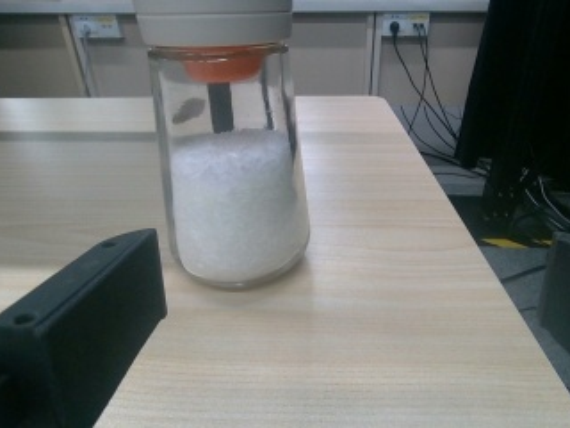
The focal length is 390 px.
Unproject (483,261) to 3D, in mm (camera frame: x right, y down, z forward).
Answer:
(110, 26, 206)

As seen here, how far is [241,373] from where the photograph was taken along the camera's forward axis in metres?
0.15

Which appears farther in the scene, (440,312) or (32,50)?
(32,50)

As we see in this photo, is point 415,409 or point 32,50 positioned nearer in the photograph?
point 415,409

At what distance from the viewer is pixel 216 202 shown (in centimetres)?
16.7

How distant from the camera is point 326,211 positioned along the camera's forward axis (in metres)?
0.26

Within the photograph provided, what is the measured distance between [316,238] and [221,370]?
0.10 m

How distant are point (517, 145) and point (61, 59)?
69.56 inches

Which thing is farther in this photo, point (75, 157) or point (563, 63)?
point (563, 63)

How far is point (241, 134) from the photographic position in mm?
159

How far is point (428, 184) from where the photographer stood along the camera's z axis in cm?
29.4

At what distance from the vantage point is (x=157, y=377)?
15.3 centimetres

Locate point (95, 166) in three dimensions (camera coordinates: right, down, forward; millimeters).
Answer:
(-164, -41, 348)

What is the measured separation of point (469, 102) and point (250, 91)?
129.9 centimetres

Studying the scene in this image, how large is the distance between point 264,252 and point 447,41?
1.54 metres

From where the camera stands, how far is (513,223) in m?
1.35

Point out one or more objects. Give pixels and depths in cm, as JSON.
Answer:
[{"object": "white-lid jar", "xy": [228, 147], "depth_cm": 16.0}]

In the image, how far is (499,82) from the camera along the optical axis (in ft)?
3.83
